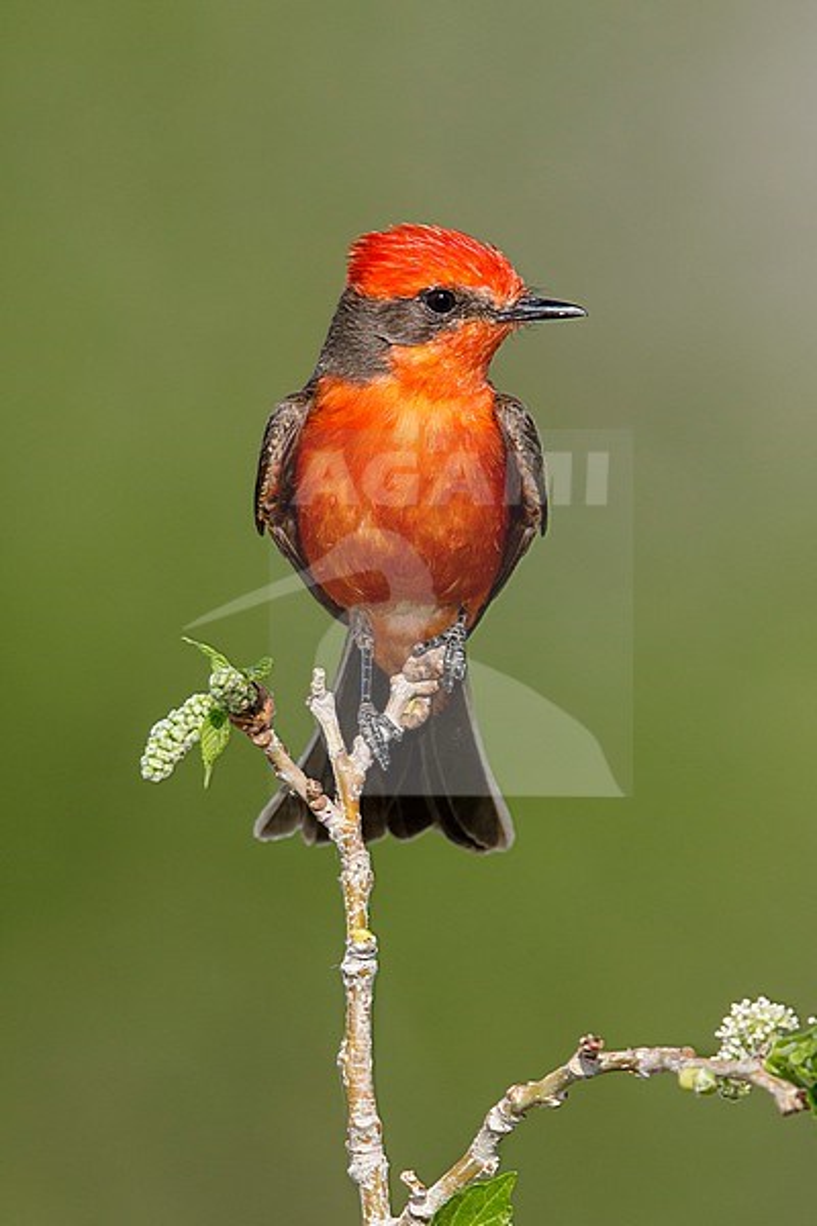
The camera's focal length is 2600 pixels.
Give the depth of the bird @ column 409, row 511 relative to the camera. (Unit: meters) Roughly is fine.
Looks like 0.54 meters.
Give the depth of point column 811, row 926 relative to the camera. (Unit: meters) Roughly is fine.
Looks like 0.68 meters.
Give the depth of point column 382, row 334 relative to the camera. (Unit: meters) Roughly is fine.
Looks like 0.53 meters.
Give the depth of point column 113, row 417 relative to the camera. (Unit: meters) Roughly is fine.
Looks like 0.67 meters.
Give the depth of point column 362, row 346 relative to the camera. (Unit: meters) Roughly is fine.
Looks like 0.53 meters.
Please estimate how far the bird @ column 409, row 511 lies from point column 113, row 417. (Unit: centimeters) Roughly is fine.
About 15 centimeters.
